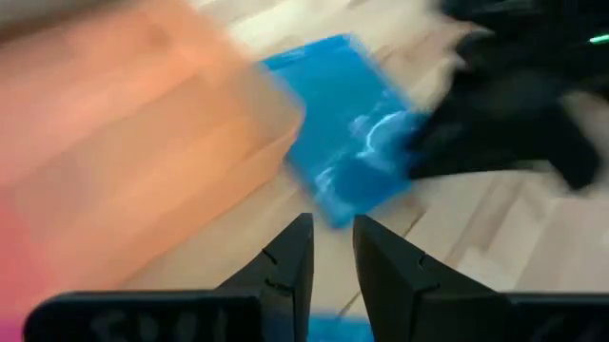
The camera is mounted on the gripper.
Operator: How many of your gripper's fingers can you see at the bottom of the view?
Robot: Two gripper fingers are visible.
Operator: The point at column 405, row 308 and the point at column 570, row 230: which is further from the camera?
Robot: the point at column 570, row 230
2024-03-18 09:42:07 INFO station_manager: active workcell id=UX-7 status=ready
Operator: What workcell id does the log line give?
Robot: UX-7
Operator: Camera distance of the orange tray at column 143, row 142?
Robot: ~26.5 cm
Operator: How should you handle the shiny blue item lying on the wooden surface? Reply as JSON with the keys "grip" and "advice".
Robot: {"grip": "gentle", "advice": "Get a clearer view first, then pinch it lightly by an edge and lift slowly."}
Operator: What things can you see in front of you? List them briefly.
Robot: Orange tray-like container, shiny blue item, blurry black object, wooden surface, gripper fingers
